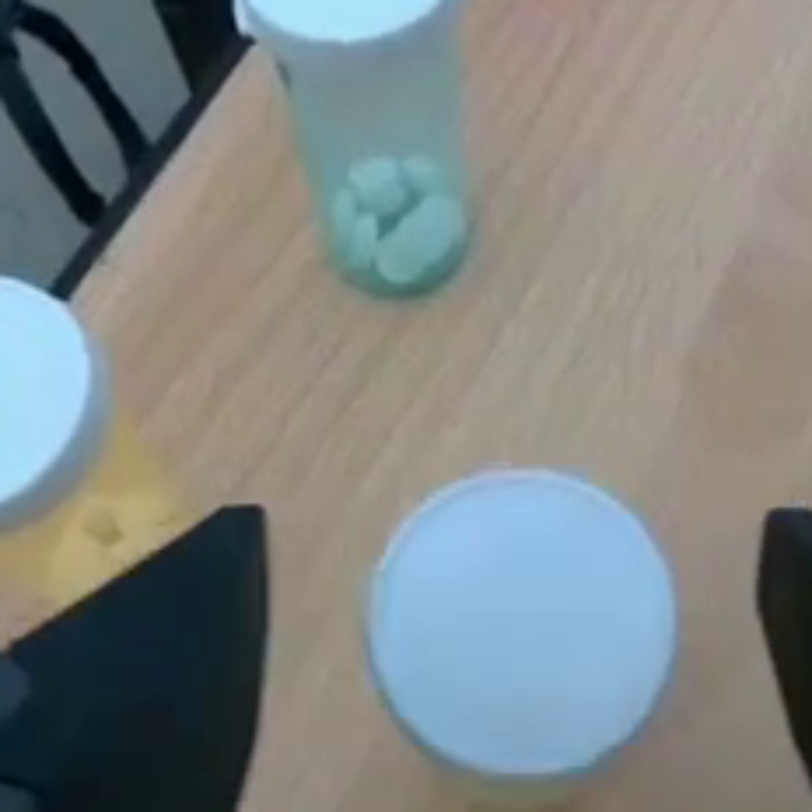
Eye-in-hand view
- I need the white-capped yellowish bottle at (519,624) at the teal bottle at (355,71). Do I move it left or right in the picture?
= left
- Is the white-capped yellowish bottle at (519,624) too wide to fit between the fingers when they open to 6 cm?
= no
- When the white-capped yellowish bottle at (519,624) is moved to the teal bottle at (355,71), is the motion up or down in the image?
= up
